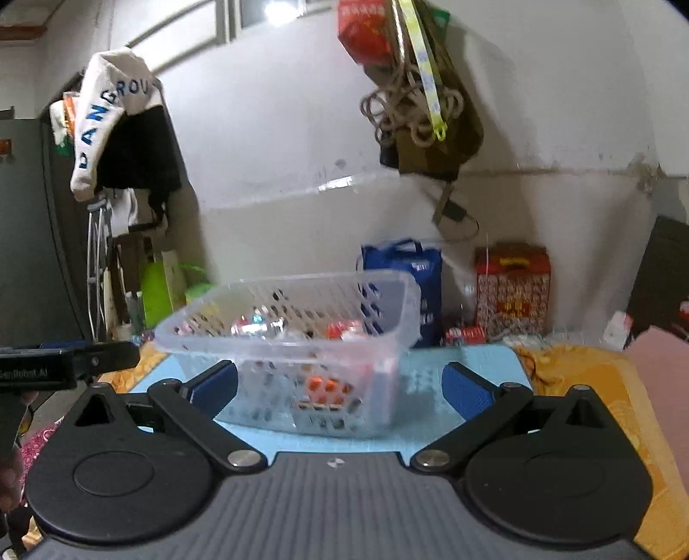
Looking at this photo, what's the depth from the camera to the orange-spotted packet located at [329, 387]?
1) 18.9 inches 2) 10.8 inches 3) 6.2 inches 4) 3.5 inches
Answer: 2) 10.8 inches
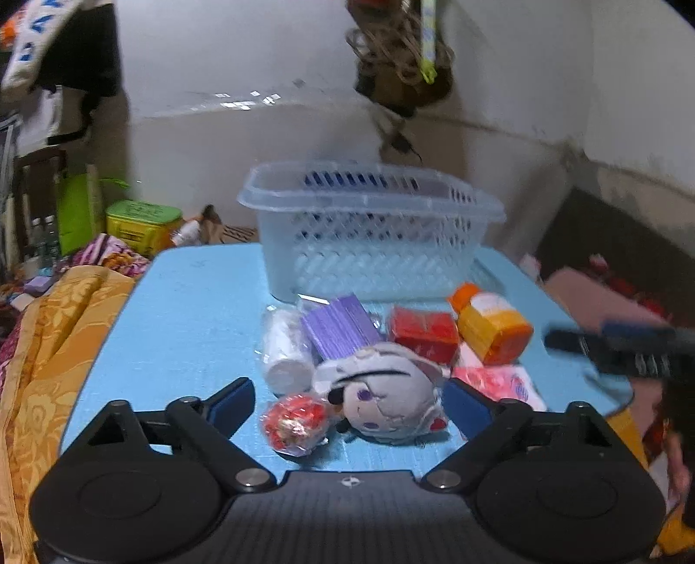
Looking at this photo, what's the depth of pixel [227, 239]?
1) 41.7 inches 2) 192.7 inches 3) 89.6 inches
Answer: 1) 41.7 inches
